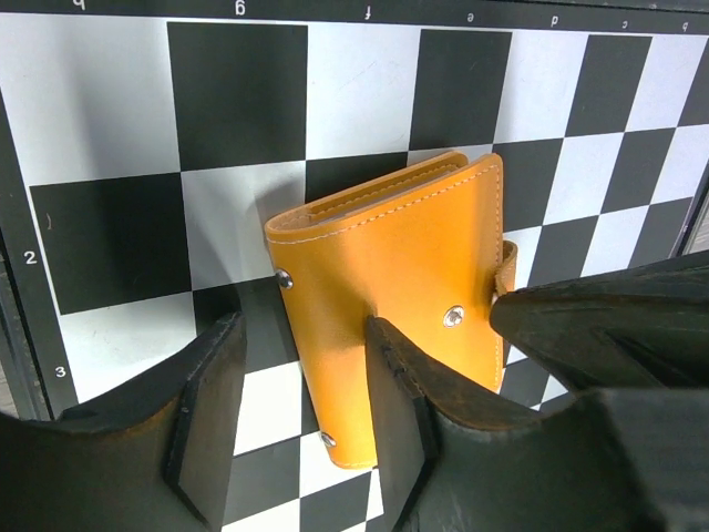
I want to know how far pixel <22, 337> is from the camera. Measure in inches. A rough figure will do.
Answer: 5
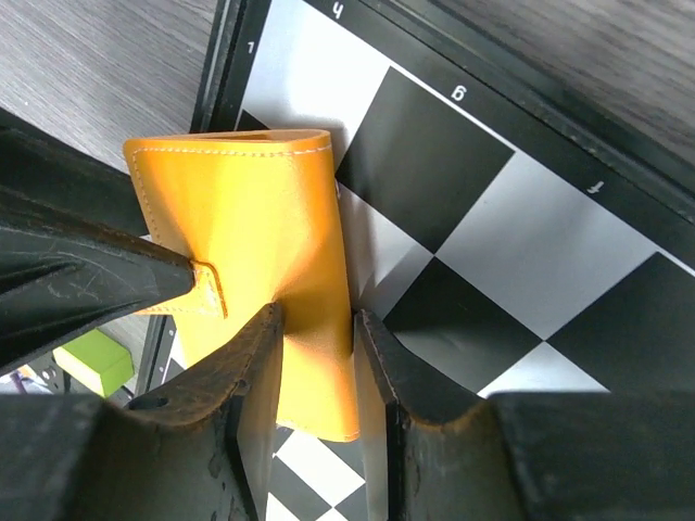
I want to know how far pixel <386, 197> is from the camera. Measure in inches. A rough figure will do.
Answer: 5
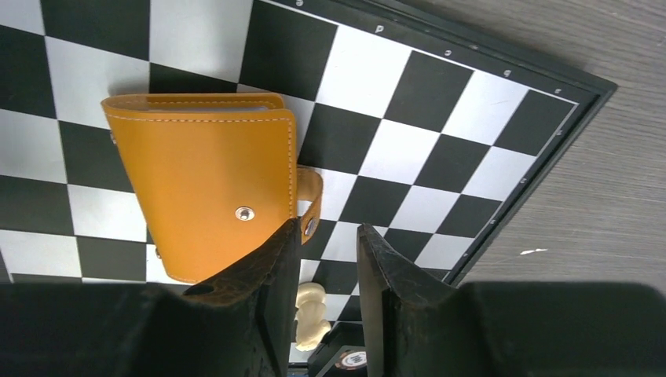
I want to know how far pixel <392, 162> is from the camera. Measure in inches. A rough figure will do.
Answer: 7
